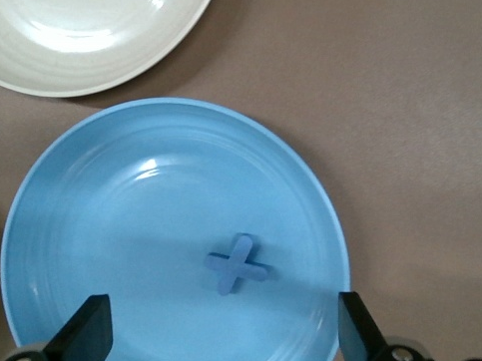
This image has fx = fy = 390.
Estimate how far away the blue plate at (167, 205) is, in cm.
22.0
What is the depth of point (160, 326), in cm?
23.6
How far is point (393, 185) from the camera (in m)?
0.223
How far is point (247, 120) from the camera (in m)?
0.203
